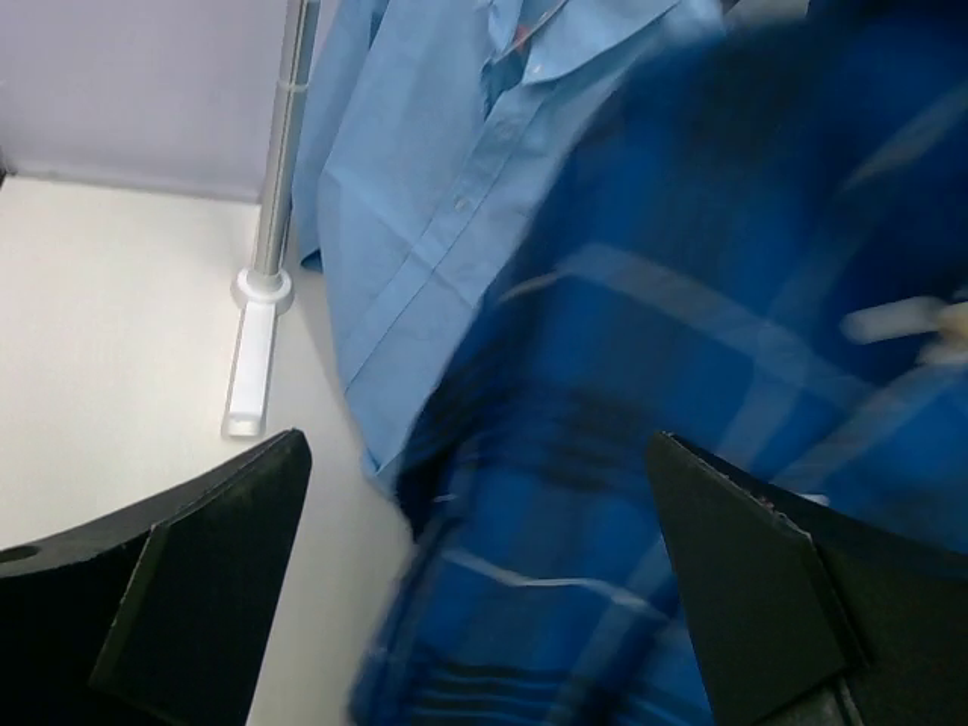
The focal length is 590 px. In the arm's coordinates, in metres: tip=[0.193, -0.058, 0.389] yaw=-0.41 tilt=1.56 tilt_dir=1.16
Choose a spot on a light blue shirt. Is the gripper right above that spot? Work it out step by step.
Light blue shirt: at (442, 129)
Going straight down, the gripper lands at: (326, 713)
Error right in the image ≈ 0.000 m
Error up in the image ≈ 0.393 m
Image right, in the arm's axes = (cos(yaw), sin(yaw)) = (cos(-0.41), sin(-0.41)) = (0.917, -0.399)
Image up, in the arm's axes = (-sin(yaw), cos(yaw)) = (0.399, 0.917)
Move = error right * image right + error up * image up = 0.000 * (0.917, -0.399) + 0.393 * (0.399, 0.917) = (0.157, 0.360) m
Target = tip + move = (0.193, -0.058) + (0.157, 0.360) = (0.350, 0.302) m
Length of the move = sqrt(0.157^2 + 0.360^2) = 0.393 m
Lined up (within 0.02 m)? 0.393 >= 0.02, so no
